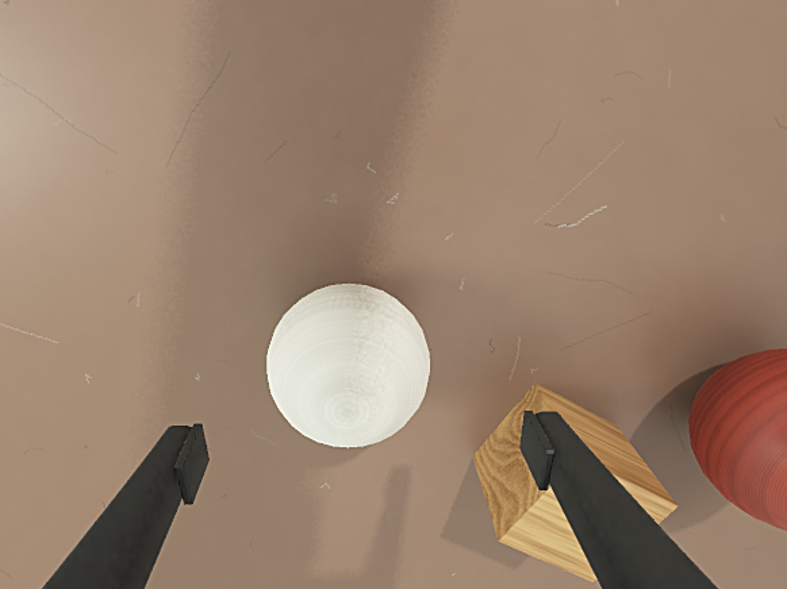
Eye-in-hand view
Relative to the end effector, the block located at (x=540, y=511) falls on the right.
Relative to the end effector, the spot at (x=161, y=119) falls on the left.
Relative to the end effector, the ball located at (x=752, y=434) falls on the right.
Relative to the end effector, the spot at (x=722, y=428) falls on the right.
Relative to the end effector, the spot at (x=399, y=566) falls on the right.
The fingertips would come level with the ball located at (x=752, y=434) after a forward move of 3.8 cm.
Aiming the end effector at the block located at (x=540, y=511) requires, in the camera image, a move down.
